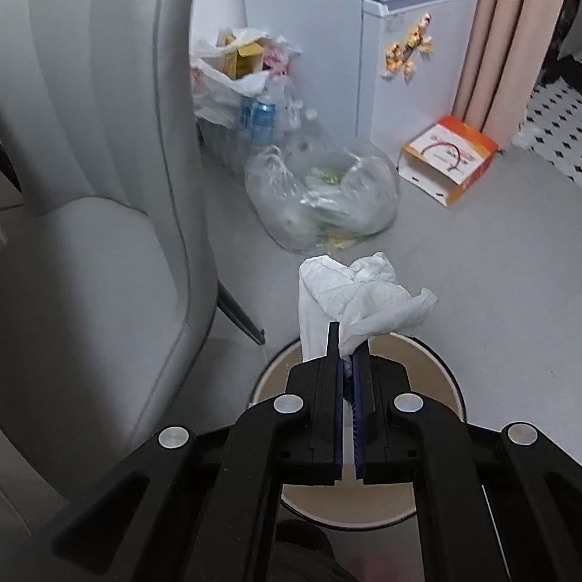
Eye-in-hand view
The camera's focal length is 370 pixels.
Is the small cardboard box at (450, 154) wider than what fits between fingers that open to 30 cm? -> no
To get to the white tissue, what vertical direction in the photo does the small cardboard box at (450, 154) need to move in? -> down
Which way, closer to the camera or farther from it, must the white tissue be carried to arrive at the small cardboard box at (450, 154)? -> farther
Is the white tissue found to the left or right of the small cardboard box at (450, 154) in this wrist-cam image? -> left
